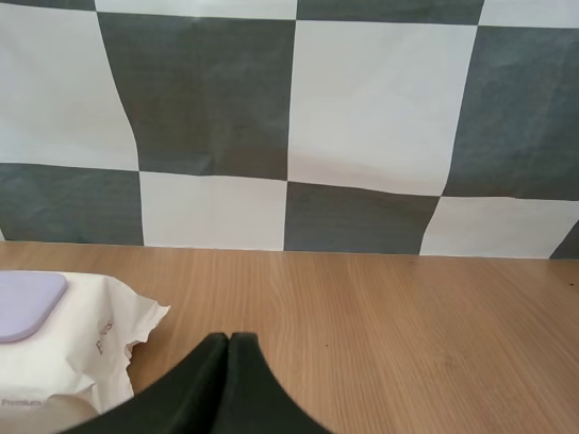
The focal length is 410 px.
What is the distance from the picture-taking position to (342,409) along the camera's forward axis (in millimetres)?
288

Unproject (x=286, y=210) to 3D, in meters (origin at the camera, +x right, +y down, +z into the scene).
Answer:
(-0.003, -0.007, 0.446)

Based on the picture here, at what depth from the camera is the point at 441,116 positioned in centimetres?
38.7

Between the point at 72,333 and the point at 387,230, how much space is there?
330mm

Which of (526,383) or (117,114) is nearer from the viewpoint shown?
(526,383)

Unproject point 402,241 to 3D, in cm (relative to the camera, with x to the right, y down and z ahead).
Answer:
(12.7, 2.9, 46.7)

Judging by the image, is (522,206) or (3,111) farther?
(522,206)

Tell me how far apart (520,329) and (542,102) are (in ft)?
0.69

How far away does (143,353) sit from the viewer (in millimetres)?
309

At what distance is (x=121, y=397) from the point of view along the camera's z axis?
0.23 metres

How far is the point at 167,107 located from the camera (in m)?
0.38

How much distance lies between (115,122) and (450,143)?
32.2cm

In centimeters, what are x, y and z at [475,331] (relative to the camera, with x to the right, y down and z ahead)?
(16.7, 10.3, 36.9)

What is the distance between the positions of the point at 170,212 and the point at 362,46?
250 millimetres

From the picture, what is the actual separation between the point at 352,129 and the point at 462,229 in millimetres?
175

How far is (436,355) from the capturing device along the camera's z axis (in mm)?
341

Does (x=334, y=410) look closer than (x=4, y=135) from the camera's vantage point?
Yes

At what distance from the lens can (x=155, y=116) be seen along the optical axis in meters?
0.39

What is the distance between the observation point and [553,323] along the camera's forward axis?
38.6 centimetres

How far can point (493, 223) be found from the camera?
453 millimetres

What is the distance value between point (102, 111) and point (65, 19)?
80 mm

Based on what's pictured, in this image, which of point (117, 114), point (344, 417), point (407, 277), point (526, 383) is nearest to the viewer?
point (344, 417)

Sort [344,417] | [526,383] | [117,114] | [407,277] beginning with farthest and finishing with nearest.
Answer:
[407,277]
[117,114]
[526,383]
[344,417]
